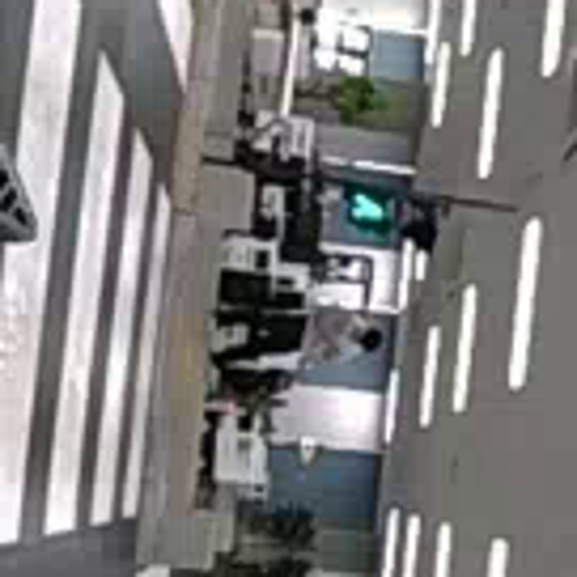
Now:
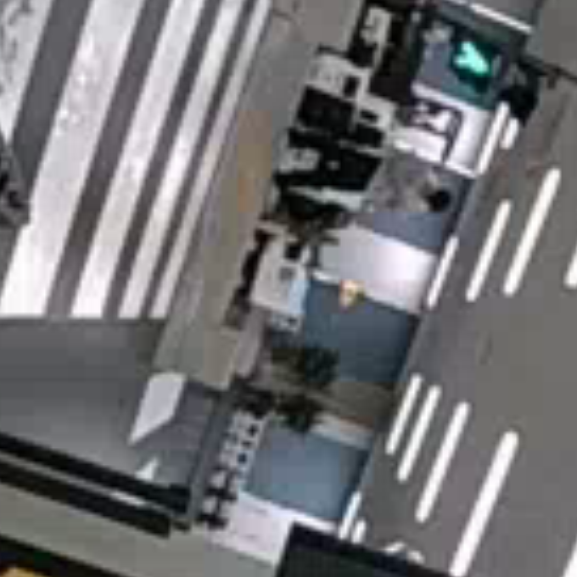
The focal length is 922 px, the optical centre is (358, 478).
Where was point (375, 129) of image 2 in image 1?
[294, 292]
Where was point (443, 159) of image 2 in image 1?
[364, 303]
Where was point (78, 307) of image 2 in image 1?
[50, 524]
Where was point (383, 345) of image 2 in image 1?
[353, 490]
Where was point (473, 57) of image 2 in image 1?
[368, 206]
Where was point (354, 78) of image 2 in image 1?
[263, 251]
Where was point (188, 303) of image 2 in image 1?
[156, 495]
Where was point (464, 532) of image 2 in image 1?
out of view
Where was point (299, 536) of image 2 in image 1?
out of view
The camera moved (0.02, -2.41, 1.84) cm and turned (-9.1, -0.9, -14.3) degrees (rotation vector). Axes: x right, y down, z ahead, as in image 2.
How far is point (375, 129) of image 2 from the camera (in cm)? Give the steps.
Match in image 1: (294, 292)
Lens distortion: small
With the camera's turn undone = (294, 292) rotated by (9.1, 0.9, 14.3) degrees = (375, 126)
Parallax in y = 126 - 129 = -3 px, too small to triangulate
Depth by eye ≈ 799.2 cm
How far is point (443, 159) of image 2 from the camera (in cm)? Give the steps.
Match in image 1: (364, 303)
Lens distortion: small
With the camera's turn undone = (364, 303) rotated by (9.1, 0.9, 14.3) degrees = (443, 156)
Parallax in y = 156 - 159 = -3 px, too small to triangulate
Depth by eye ≈ 961.7 cm
